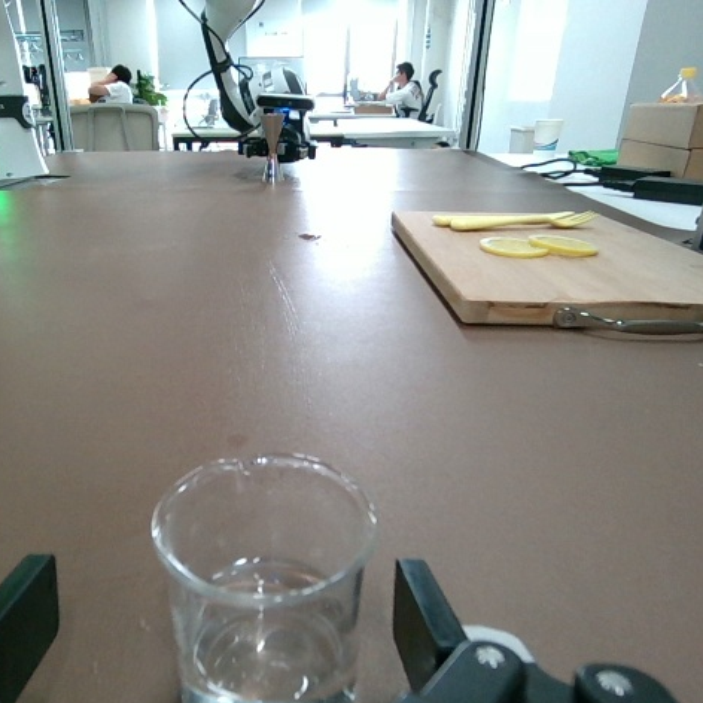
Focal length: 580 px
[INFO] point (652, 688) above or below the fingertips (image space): below
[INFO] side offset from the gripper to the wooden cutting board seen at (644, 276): 0.299 m right
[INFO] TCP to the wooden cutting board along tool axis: 0.280 m
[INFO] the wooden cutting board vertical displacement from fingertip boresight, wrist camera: 0.092 m up
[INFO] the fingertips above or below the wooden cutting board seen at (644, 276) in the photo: below
